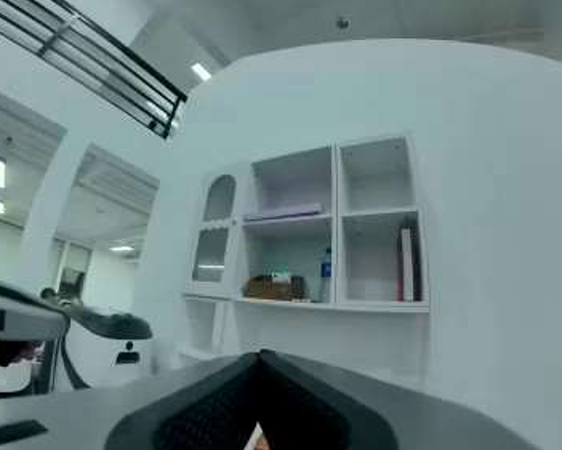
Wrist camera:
- distance from camera to the spot at <157, 213>: 1.942 metres
- distance from camera to the spot at <356, 192>: 1.103 metres
- distance from camera to the spot at <122, 88>: 2.024 metres
- distance from camera to the spot at <269, 290>: 0.924 metres
- distance from camera to the spot at <473, 212>: 0.804 metres
- distance from camera to the spot at <162, 277>: 1.623 metres
